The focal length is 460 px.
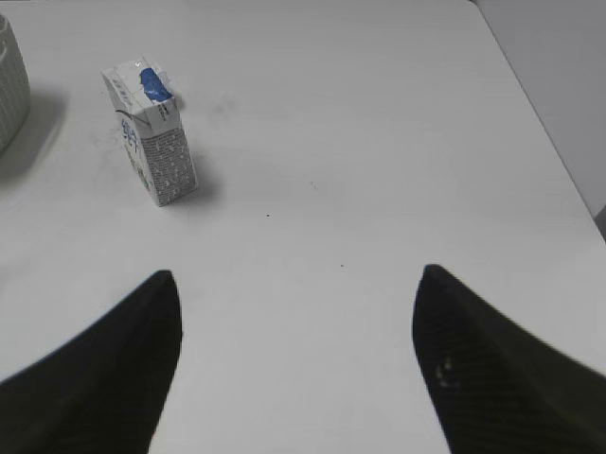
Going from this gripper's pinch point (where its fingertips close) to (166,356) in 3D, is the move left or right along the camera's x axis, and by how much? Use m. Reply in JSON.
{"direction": "left", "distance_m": 0.031}

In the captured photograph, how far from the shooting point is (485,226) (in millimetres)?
397

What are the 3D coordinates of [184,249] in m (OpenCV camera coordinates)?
(-0.098, 0.032, 0.377)

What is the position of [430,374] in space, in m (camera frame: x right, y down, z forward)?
(0.030, 0.039, 0.111)

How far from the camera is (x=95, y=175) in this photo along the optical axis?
42.4 centimetres

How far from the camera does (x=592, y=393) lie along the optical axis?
0.221 feet

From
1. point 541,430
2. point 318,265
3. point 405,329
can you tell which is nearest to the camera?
point 541,430

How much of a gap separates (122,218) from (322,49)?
0.308m

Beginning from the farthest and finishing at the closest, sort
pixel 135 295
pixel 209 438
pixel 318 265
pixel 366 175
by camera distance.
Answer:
pixel 366 175 > pixel 318 265 > pixel 209 438 > pixel 135 295

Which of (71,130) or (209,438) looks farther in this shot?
(71,130)

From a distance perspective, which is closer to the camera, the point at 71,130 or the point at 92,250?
the point at 92,250

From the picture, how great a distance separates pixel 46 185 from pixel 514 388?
0.435 meters

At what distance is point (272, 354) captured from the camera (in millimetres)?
324

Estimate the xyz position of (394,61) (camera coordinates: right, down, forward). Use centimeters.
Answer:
(10.3, -17.1, 53.9)

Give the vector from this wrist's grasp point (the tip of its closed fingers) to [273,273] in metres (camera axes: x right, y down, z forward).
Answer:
(-0.024, 0.025, 0.243)

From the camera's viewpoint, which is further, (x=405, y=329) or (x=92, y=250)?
(x=92, y=250)

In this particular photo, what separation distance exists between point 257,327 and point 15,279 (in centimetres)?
19.0

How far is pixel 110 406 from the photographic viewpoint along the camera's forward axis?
0.262 feet

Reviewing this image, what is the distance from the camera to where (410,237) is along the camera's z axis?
387 millimetres

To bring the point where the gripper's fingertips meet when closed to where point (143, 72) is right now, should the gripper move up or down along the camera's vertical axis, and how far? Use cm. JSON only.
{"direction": "up", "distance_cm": 12.9}

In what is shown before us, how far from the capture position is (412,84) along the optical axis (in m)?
0.514

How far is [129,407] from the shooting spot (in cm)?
8.8

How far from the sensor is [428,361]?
11.2cm

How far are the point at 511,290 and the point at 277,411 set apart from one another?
7.79 inches

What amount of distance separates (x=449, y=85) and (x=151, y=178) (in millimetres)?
334

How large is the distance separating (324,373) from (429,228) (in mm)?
153

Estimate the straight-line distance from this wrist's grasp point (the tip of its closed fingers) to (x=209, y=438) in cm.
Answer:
21.4
